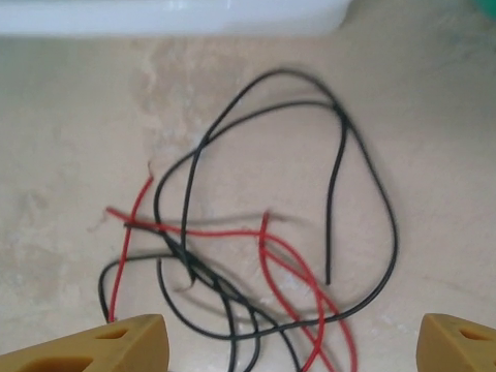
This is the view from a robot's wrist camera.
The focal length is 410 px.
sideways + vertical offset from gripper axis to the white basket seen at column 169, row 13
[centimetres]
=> Move 5.2 centimetres left and 6.1 centimetres up.
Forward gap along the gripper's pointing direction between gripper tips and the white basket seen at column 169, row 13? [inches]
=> I'd say 4.4 inches.
